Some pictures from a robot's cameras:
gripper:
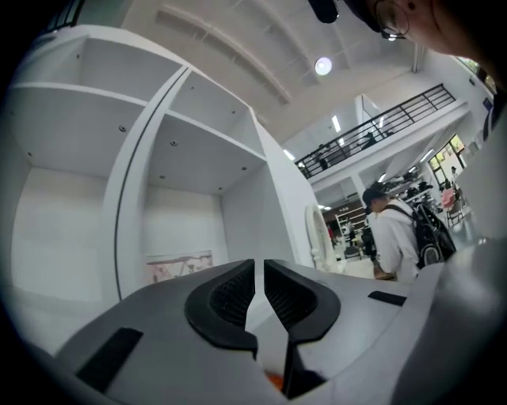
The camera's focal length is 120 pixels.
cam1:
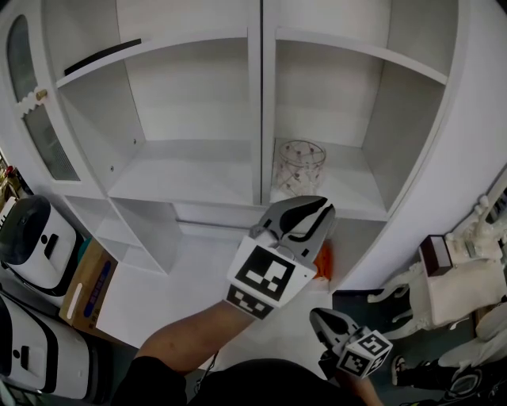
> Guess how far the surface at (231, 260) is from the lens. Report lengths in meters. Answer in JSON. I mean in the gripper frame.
{"value_m": 0.37}
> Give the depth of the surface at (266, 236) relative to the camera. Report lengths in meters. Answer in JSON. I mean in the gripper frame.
{"value_m": 0.29}
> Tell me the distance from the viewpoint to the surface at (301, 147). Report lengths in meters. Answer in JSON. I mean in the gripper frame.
{"value_m": 4.30}
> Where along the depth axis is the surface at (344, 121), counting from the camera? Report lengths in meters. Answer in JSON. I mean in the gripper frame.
{"value_m": 3.23}
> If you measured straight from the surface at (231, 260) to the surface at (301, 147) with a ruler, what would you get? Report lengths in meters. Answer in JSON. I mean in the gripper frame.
{"value_m": 4.94}
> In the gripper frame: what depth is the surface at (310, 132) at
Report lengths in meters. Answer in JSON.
{"value_m": 3.89}
